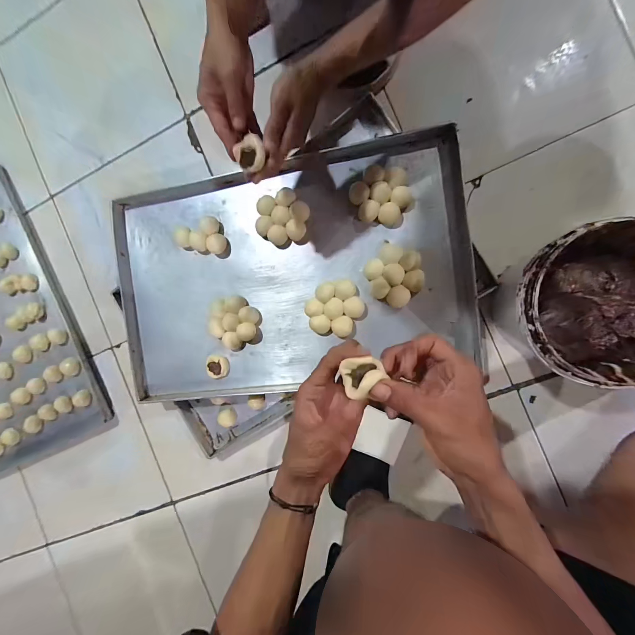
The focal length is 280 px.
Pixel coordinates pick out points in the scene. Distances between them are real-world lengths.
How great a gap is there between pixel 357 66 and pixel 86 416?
0.901 m

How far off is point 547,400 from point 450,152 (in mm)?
493

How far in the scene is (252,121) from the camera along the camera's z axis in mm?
423

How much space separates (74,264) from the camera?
68.8cm

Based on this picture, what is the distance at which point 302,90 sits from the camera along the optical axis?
35.4cm

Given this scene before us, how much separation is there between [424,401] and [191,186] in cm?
62.7

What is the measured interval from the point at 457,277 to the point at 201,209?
0.539 m

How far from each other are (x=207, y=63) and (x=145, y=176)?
1.426 feet

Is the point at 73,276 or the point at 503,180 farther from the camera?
the point at 73,276

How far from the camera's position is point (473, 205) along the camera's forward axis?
66.9 cm

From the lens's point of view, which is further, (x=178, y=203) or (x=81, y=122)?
(x=81, y=122)

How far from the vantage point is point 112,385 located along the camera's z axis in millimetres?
679

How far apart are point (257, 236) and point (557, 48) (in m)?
0.716

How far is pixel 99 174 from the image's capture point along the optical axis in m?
0.679

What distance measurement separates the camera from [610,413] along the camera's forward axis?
52.0cm

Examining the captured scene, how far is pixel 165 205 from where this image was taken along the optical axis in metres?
0.626

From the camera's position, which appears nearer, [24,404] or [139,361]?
[139,361]

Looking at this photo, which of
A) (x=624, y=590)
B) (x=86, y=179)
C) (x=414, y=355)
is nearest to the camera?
(x=414, y=355)

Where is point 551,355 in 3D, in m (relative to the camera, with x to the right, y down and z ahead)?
(0.325, 0.052, 0.392)

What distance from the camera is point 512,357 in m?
0.542

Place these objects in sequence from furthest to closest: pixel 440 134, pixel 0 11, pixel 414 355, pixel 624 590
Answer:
pixel 0 11 > pixel 440 134 > pixel 624 590 > pixel 414 355

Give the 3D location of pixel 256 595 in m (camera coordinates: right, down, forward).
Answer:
(-0.065, 0.296, 0.301)

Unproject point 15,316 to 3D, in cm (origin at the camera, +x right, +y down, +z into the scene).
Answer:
(-74.2, -0.2, 69.5)
